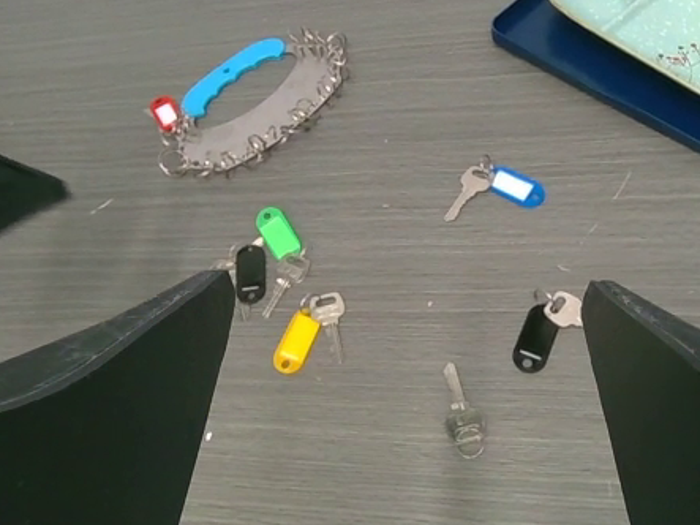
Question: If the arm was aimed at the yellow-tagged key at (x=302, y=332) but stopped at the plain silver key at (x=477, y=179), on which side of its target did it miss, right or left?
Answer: right

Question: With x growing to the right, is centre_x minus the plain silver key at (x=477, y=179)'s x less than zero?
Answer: yes

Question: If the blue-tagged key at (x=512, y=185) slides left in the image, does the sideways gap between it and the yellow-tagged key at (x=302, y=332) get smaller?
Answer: yes

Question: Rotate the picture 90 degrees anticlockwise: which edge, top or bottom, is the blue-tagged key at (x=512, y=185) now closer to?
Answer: top

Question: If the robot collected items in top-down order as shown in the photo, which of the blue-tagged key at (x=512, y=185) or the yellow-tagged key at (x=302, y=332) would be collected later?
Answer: the yellow-tagged key

